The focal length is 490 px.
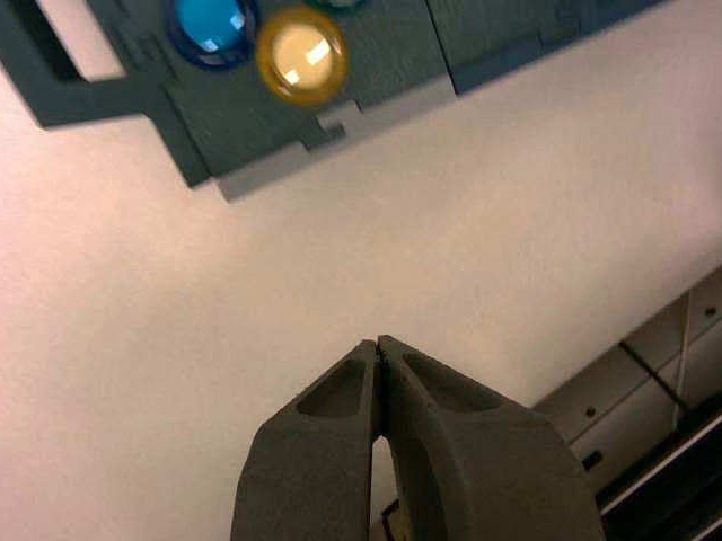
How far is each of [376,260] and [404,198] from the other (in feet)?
0.14

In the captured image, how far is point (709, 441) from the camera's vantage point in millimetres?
358

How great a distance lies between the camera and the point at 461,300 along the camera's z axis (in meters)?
0.32

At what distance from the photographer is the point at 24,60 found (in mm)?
168

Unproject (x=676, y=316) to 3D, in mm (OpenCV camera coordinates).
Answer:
(280, 41, 440)

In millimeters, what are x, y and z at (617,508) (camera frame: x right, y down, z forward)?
(196, 183, 376)

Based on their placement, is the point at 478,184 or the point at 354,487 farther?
the point at 478,184

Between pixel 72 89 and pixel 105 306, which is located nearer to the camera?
pixel 72 89

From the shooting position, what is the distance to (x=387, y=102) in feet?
0.63

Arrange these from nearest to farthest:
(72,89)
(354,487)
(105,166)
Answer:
(354,487), (72,89), (105,166)

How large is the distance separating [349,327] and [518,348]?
0.12 meters

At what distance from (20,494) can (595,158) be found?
1.432ft

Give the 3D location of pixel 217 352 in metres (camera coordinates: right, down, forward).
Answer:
(-0.092, 0.052, 0.309)

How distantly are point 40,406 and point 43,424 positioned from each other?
14 mm

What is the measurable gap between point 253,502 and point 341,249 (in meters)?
0.23

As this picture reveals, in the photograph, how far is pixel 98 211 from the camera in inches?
10.55

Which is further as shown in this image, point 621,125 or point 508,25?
point 621,125

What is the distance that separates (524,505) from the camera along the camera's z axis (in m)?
0.07

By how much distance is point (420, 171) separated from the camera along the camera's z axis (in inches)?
11.40

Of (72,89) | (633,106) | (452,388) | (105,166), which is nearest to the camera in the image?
(452,388)

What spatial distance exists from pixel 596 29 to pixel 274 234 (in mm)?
187

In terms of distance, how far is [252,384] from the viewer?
1.053 feet

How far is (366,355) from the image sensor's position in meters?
0.12
